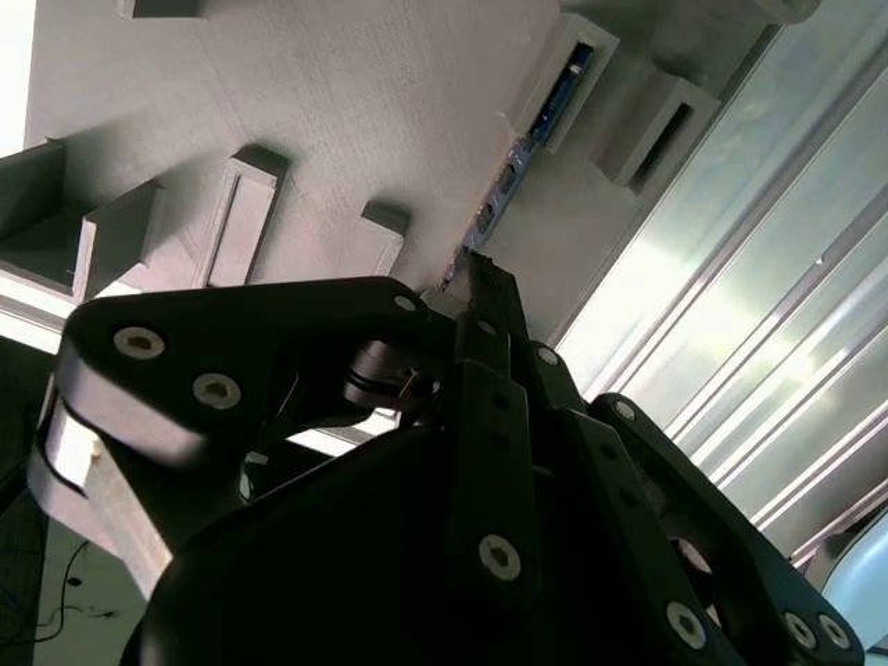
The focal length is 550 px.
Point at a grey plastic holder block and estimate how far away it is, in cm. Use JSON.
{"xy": [257, 172], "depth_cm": 18.4}
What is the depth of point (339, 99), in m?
0.182
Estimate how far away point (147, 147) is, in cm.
19.2
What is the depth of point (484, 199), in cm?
19.4
